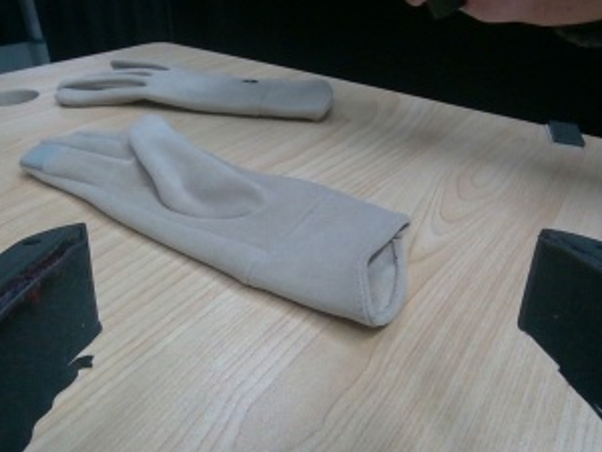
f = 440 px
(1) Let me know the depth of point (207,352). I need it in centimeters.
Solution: 16.1 cm
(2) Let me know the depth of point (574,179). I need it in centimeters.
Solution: 29.5 cm
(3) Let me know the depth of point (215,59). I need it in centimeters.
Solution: 52.3 cm
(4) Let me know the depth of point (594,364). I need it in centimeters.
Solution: 7.7 cm
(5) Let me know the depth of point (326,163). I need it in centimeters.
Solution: 29.8 cm
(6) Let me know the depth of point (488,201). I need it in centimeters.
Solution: 26.6 cm
